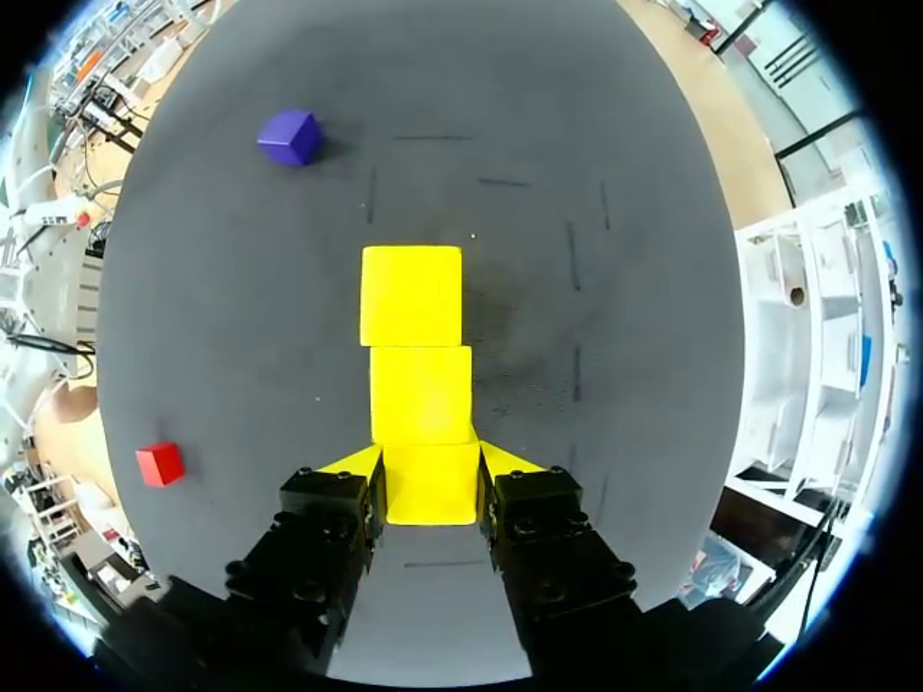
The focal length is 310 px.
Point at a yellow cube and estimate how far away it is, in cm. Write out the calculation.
Location: (411, 281)
Edge pixels: (361, 296), (460, 296)
Span in the image = 460 - 361 = 99 px
Real span: about 3.0 cm
Distance = focal length * real span / span in the image = 310 * 3.0 / 99 = 9.4 cm
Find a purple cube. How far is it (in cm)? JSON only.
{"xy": [290, 140], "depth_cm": 14.6}
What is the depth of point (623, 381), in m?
0.18
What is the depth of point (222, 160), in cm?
17.3
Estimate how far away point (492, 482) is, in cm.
7.4
